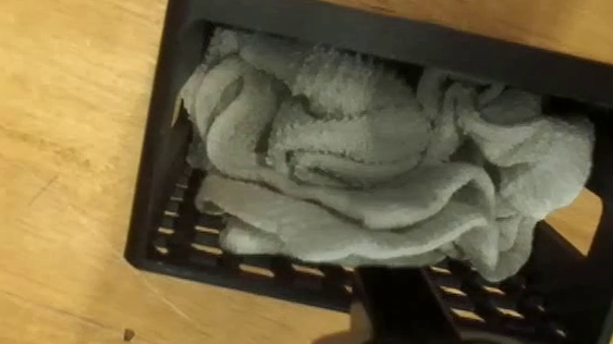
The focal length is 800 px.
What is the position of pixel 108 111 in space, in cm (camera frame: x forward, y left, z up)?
(33.2, 8.4, 2.5)

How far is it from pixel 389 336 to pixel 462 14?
0.727ft

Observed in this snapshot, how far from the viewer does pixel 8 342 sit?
35.4 cm

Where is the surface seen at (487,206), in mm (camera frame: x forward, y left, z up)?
(231, -51, -10)

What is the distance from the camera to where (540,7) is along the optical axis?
1.091 feet

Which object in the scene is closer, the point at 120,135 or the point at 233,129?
the point at 233,129

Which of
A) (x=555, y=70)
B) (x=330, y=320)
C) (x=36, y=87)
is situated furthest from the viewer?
(x=330, y=320)

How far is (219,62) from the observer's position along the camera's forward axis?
0.25 meters

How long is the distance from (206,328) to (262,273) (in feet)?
0.45

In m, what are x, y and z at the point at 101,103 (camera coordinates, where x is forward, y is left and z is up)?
(0.331, 0.086, 0.028)

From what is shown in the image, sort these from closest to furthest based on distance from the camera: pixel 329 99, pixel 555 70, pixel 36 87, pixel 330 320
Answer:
pixel 555 70 < pixel 329 99 < pixel 36 87 < pixel 330 320

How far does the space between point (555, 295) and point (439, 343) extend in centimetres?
12.2

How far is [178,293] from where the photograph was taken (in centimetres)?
35.3

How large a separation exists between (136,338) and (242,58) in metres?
0.17

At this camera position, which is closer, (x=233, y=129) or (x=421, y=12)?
(x=233, y=129)

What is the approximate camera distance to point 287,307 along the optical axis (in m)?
0.36

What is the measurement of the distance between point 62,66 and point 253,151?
0.13 metres

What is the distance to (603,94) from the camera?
207 mm

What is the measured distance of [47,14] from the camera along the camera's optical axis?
32.2 centimetres

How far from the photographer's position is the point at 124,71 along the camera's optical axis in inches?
12.95

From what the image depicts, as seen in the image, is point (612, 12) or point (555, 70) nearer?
point (555, 70)

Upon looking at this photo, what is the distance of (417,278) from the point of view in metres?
0.16

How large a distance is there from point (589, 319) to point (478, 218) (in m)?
0.04
